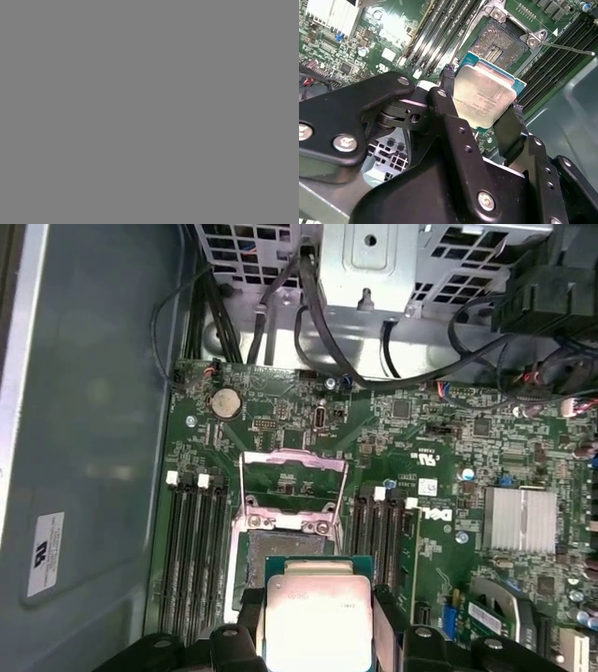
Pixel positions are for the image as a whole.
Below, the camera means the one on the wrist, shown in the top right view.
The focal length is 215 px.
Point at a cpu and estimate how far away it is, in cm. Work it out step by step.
Position in the image: (486, 98)
Edges: (454, 78), (506, 109)
Apparent size = sqrt((506 - 454)^2 + (109 - 78)^2) = 61 px
True size ≈ 4.2 cm
Depth = focal length * true size / apparent size = 215 * 4.2 / 61 = 14.8 cm
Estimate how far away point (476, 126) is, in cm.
16.1
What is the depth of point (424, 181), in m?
0.066
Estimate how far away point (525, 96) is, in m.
0.259
